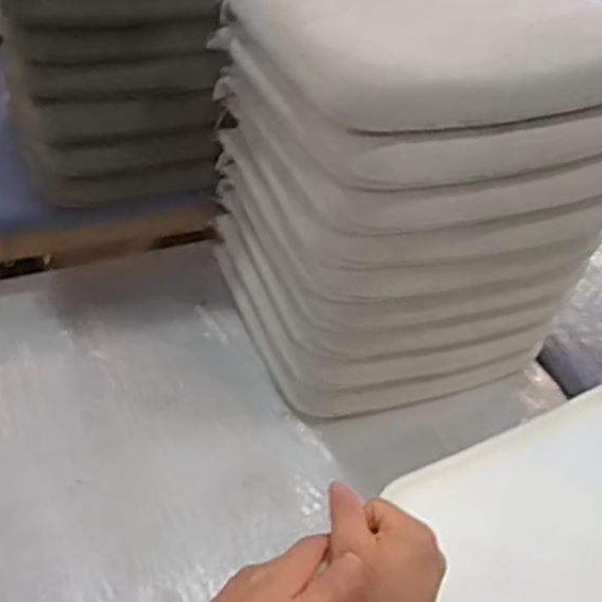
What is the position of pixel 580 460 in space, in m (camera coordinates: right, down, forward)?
(0.290, 0.168, 0.819)

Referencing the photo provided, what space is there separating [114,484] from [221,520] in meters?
0.157

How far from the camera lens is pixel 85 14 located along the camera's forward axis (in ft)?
3.552

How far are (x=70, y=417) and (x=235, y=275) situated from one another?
0.374 metres

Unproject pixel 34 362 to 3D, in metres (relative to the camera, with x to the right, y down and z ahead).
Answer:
(-0.434, 0.100, 1.193)

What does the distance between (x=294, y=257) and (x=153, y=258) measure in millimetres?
441

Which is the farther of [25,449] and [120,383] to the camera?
[120,383]

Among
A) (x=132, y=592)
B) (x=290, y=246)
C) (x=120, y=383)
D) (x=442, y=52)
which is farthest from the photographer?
(x=120, y=383)

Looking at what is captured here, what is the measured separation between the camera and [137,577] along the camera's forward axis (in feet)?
3.044

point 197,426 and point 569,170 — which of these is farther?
point 197,426

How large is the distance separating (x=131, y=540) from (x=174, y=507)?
2.95 inches

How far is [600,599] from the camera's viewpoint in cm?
77.2

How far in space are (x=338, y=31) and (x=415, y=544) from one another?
558 millimetres

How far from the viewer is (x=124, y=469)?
3.434 feet

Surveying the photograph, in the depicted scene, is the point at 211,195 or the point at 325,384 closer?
the point at 325,384

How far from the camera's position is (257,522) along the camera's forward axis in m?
1.015

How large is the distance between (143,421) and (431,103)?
2.062 ft

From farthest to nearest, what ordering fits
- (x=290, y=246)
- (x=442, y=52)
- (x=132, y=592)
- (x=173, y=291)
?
(x=173, y=291) → (x=290, y=246) → (x=132, y=592) → (x=442, y=52)

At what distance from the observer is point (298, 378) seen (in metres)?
1.094

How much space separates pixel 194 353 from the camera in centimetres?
123.0

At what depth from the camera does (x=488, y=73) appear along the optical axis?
778mm

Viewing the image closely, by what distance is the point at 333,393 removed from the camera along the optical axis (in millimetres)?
1135

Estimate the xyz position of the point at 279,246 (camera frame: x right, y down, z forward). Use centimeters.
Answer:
(-3.4, -8.0, 109.7)
